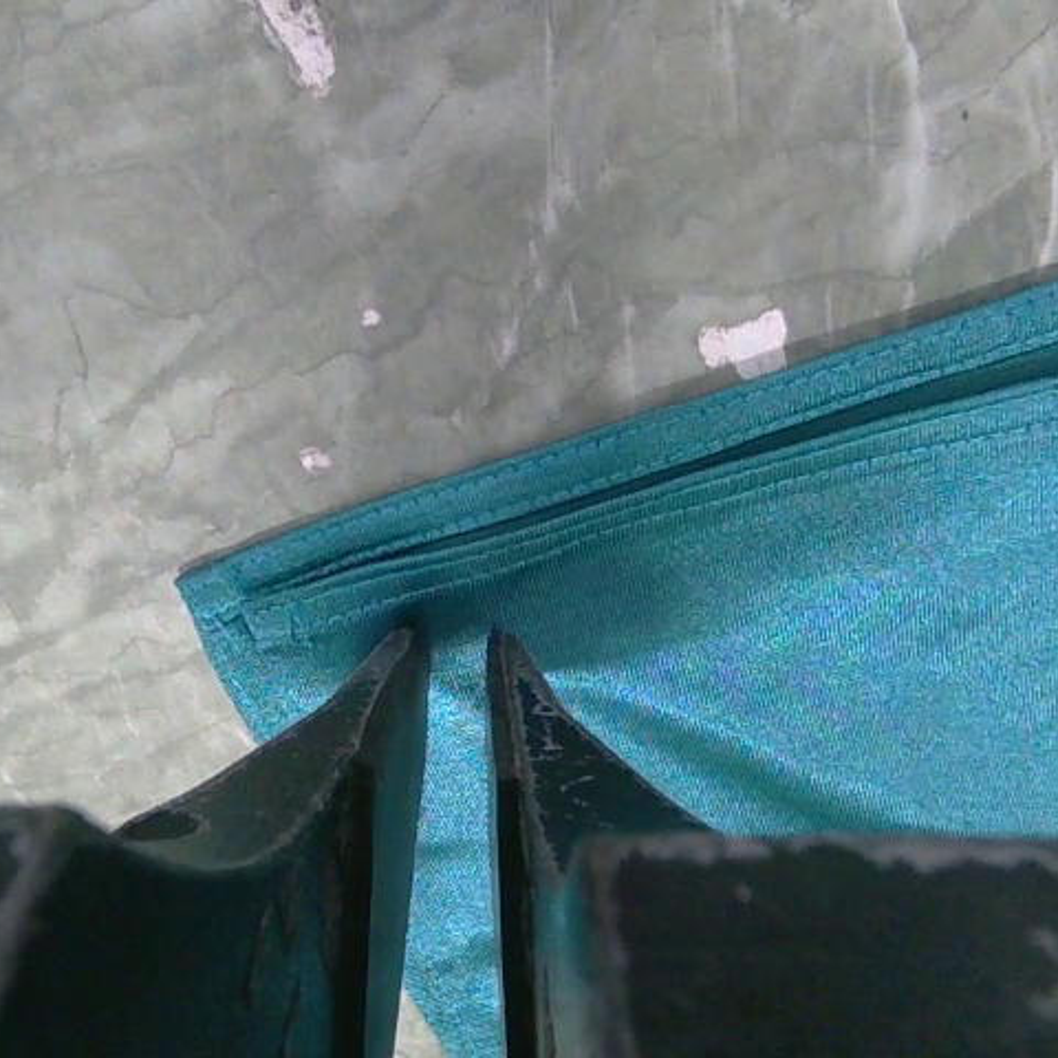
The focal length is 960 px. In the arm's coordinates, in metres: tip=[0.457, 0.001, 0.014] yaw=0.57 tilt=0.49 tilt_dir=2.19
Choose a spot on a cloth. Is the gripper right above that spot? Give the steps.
Cloth: at (984, 583)
Spot straight below the gripper: (453, 640)
Offset right in the image ~ 0.080 m
Offset up in the image ~ 0.013 m
Image right, in the arm's axes = (cos(yaw), sin(yaw)) = (cos(0.57), sin(0.57)) = (0.842, 0.540)
Image up, in the arm's axes = (-sin(yaw), cos(yaw)) = (-0.540, 0.842)
Move = offset right * image right + offset up * image up = 0.080 * (0.842, 0.540) + 0.013 * (-0.540, 0.842) = (0.060, 0.054) m
Target = tip + move = (0.457, 0.001) + (0.060, 0.054) = (0.517, 0.055) m
Length of the move = sqrt(0.060**2 + 0.054**2) = 0.081 m
Lined up (within 0.02 m)? 0.081 >= 0.02, so no
